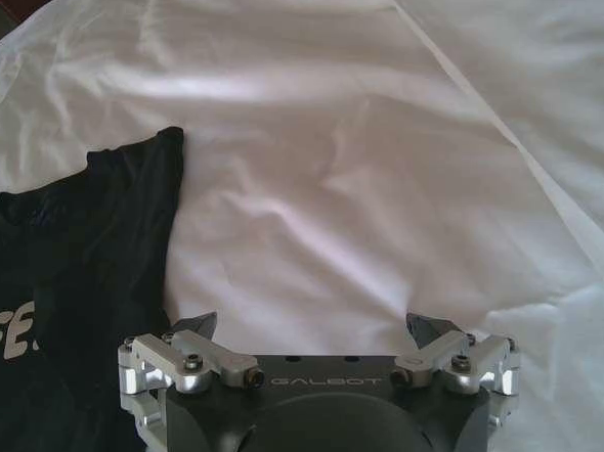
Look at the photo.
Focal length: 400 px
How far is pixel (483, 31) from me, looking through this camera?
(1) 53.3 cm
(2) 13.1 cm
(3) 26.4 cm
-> (3)
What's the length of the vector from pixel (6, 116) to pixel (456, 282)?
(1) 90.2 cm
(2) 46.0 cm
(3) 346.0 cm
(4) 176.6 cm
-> (1)
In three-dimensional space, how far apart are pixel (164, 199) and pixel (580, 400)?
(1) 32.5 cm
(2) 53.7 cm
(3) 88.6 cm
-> (1)
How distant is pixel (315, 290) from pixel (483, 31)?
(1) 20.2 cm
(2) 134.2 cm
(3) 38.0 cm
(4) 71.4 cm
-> (1)
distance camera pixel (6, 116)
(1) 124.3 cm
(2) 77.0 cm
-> (2)
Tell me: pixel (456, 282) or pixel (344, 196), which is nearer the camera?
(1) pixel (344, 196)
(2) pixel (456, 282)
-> (2)
